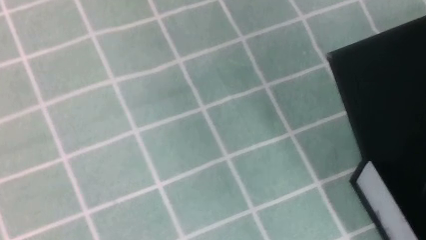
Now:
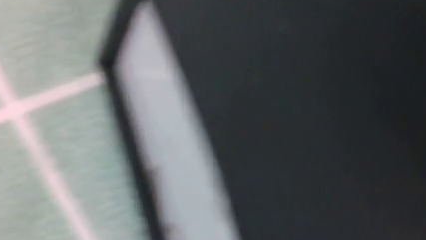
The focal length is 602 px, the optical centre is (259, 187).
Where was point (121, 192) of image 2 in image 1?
[355, 208]
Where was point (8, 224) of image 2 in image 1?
[322, 214]
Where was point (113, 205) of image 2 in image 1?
[352, 212]
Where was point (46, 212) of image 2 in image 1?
[332, 212]
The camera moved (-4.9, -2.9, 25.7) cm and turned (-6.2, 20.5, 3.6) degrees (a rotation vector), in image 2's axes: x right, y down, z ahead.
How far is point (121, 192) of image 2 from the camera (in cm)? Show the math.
In image 1: (355, 208)
Lens distortion: small
With the camera's turn undone = (355, 208) rotated by (6.2, -20.5, -3.6) degrees = (136, 143)
Disparity in y = 143 − 192 = -49 px
Pixels from centre = 143 − 187 = -44 px
Depth = (focal length × move down − pixels from centre × move ahead) / disparity = (602 × (-2.9) − (-44) × 25.7) / (-49) = (-1745.8 − (-1130.8)) / (-49) = -615 / (-49) = 12.6 cm
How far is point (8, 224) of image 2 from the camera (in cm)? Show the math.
In image 1: (322, 214)
Lens distortion: small
With the camera's turn undone = (322, 214) rotated by (6.2, -20.5, -3.6) degrees = (102, 151)
Disparity in x = 102 − 8 = 94 px
Pixels from centre = 102 − 259 = -157 px
Depth = (focal length × move right − pixels from centre × move ahead) / disparity = (602 × (-4.9) − (-157) × 25.7) / 94 = (-2949.8 − (-4034.9)) / 94 = 1085.1 / 94 = 11.5 cm
